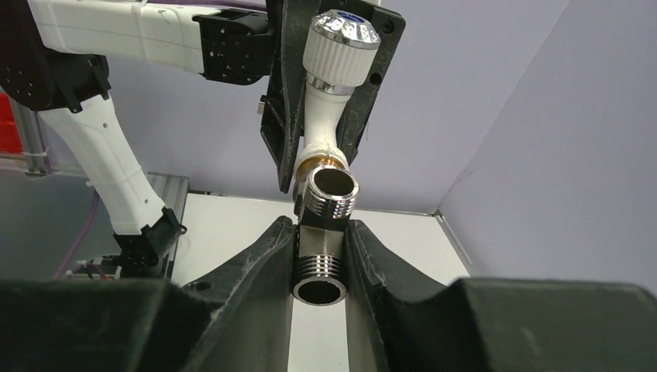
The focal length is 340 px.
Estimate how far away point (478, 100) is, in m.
0.820
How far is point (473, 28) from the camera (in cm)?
69.8
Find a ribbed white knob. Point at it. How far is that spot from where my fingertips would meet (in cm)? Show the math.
Where the fingertips would meet: pixel (320, 225), depth ≈ 14.9 cm
Ribbed white knob: pixel (343, 42), depth ≈ 16.3 cm
Ahead = object depth - fingertip depth = 16.3 - 14.9 = 1.4 cm
Right of the fingertips ≈ 1.1 cm
Down from the fingertips ≈ -8.8 cm
Distance = sqrt(ahead^2 + right^2 + down^2) = sqrt(1.4^2 + 1.1^2 + (-8.8)^2) = 9.0 cm
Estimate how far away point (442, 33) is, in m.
0.693
